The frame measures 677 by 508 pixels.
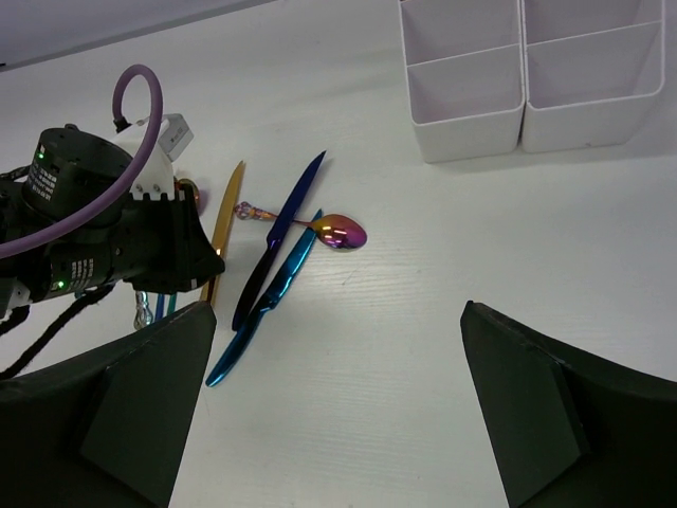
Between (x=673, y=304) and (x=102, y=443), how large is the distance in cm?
39.3

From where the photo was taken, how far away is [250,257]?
45.9 cm

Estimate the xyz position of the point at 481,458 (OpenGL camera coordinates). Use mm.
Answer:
(118, -166, -332)

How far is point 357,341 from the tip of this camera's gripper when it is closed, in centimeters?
25.3

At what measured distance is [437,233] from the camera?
40.0cm

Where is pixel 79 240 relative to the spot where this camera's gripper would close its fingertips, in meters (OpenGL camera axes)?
(-0.172, 0.029, -0.130)

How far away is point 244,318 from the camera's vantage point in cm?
43.5

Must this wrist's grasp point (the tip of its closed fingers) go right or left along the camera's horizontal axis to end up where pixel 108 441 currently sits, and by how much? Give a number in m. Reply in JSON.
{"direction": "left", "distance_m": 0.046}

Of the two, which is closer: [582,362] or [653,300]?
[582,362]

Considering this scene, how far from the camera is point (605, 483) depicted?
69 millimetres

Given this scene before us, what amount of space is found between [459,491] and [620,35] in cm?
37.6

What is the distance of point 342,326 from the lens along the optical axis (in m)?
0.402

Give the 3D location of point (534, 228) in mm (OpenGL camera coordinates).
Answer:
(180, 22, -373)

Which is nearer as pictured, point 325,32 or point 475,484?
point 475,484

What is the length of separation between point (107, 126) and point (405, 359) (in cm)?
53.8

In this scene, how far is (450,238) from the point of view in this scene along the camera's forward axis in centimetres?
39.4

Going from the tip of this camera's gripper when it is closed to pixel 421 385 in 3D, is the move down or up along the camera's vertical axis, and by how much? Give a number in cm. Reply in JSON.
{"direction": "down", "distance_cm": 9.6}

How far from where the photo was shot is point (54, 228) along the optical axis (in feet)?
0.779

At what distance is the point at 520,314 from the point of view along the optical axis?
0.355 metres

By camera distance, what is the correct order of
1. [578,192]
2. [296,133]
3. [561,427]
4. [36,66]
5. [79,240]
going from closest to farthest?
[561,427] → [79,240] → [578,192] → [296,133] → [36,66]

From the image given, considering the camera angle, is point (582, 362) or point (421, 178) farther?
point (421, 178)

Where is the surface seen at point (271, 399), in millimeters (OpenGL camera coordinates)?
(-61, -142, -402)

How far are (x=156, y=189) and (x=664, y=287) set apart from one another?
419mm

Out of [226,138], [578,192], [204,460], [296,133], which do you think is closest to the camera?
[578,192]

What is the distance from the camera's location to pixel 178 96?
57.6 centimetres

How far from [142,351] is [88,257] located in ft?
0.751

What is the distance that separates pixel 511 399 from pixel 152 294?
1.507 feet
